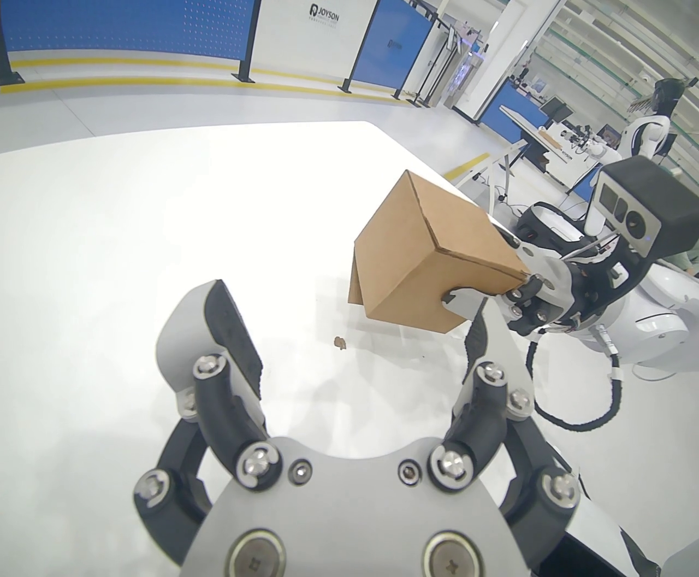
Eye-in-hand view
Quick one: depth of point (243, 75)? A rough figure will do. Don't use digits.
=> one hundred ninety-eight centimetres
Find the depth of point (123, 473). A rough figure will do. Don't use digits.
=> thirteen centimetres
I'd like the distance from the camera to point (550, 149). A rough figure will do. Don't use digits.
=> one hundred sixty-four centimetres
I need to know which is nearer the camera, point (500, 482) or point (551, 178).
=> point (500, 482)
